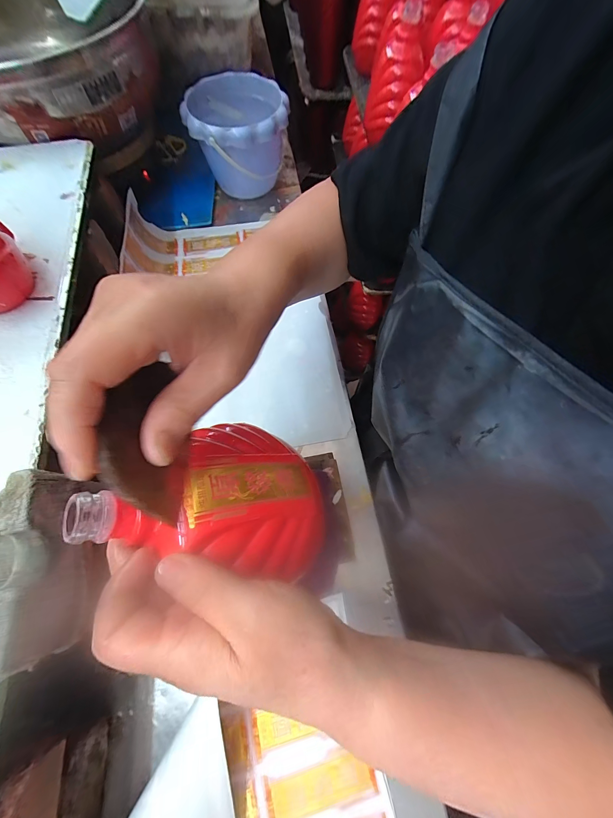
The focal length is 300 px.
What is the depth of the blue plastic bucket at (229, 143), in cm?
51.3
